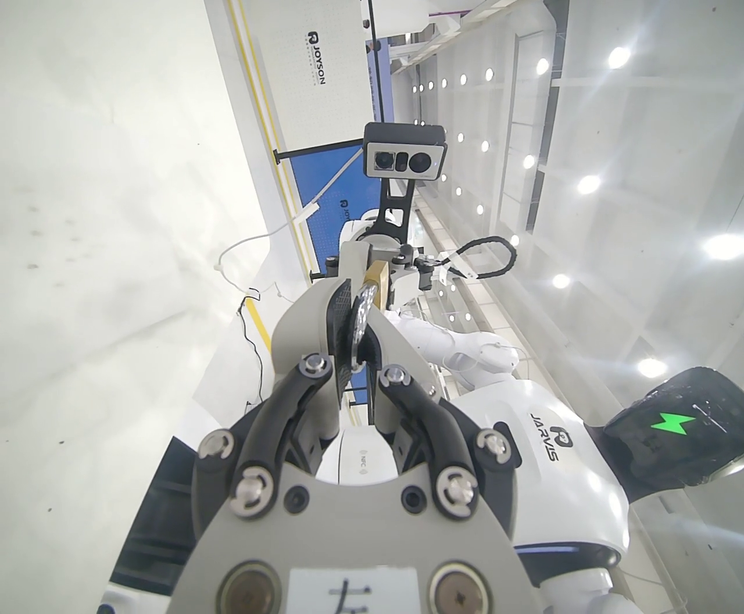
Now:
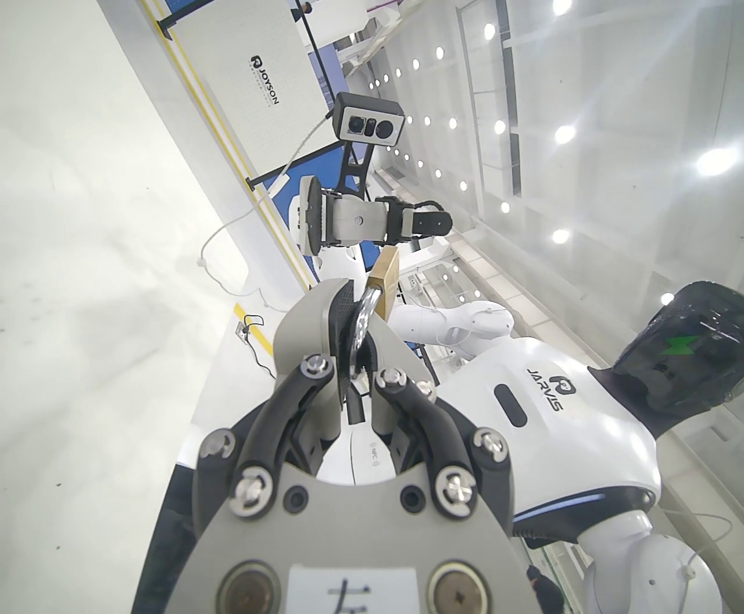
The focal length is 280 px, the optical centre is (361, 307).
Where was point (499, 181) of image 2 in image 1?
[515, 213]
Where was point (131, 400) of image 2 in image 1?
[146, 365]
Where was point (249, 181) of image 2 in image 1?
[276, 154]
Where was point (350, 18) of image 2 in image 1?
[410, 18]
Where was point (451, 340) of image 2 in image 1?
[454, 364]
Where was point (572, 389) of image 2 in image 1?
[569, 443]
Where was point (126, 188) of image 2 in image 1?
[179, 141]
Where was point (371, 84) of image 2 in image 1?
[415, 88]
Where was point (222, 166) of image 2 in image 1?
[252, 131]
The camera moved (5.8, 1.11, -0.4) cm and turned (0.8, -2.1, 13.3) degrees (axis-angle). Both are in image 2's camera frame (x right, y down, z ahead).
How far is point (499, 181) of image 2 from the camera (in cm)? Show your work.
Same point in image 1: (515, 213)
Lens distortion: small
Corrected for the turn = (515, 213) rotated by (-0.8, 2.1, -13.3) degrees = (502, 181)
Disparity in x = 502 - 499 = 3 px, too small to triangulate
Depth by eye ≈ 531.8 cm
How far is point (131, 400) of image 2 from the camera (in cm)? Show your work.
Same point in image 1: (146, 365)
Lens distortion: too large to triangulate
Depth by eye ≈ 28.9 cm
